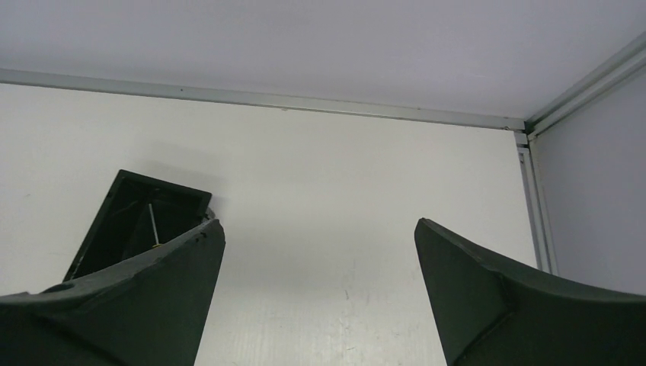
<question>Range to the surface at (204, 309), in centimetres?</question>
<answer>Depth: 12.4 cm.</answer>
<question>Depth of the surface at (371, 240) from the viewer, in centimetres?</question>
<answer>48.3 cm, roughly.</answer>
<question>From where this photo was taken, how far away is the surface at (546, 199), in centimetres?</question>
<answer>Estimated at 57.7 cm.</answer>
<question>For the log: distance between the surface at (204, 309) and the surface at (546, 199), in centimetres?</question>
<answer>Roughly 63.2 cm.</answer>
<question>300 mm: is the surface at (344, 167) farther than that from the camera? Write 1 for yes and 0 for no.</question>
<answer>1</answer>
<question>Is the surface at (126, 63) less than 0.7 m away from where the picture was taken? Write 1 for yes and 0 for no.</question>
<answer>1</answer>
